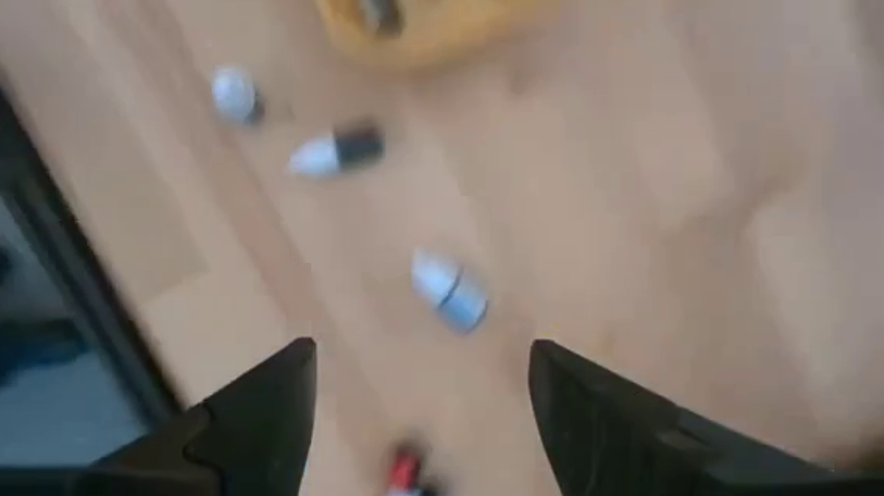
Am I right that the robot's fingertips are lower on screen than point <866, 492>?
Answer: no
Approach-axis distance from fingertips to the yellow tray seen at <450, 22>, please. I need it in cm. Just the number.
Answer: 19.0
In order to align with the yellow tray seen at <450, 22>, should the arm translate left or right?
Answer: right
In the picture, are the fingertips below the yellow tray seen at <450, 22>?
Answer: yes
